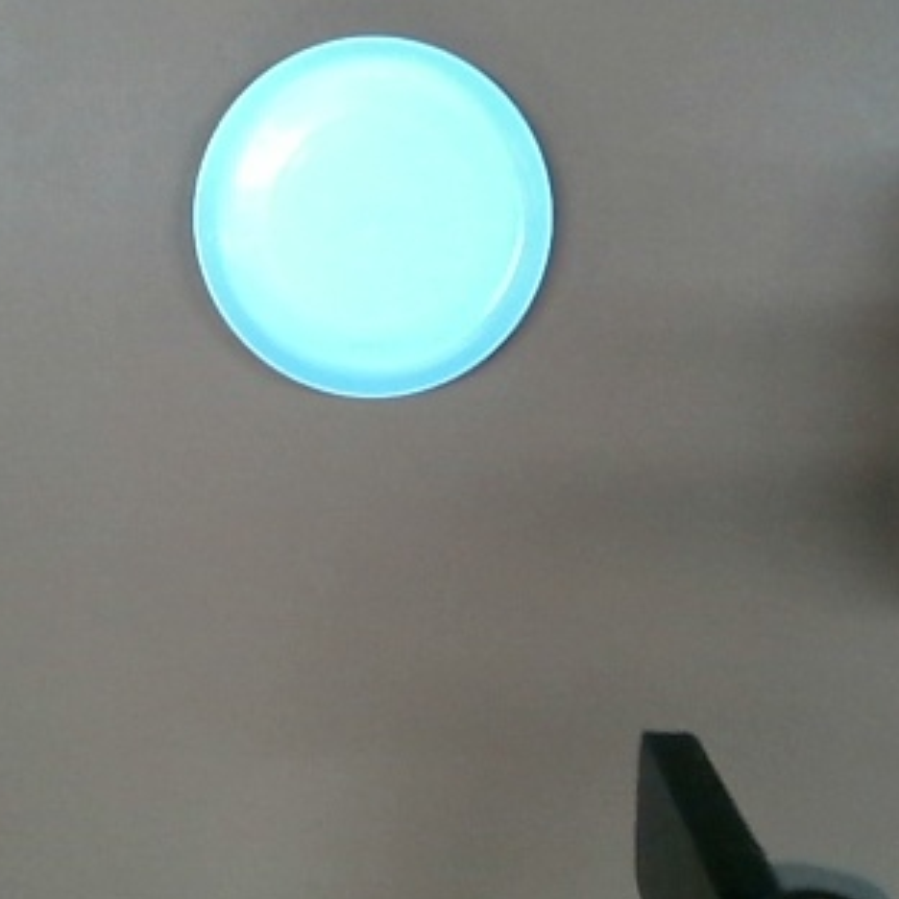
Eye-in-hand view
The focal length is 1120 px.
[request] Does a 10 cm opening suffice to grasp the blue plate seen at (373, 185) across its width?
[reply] no
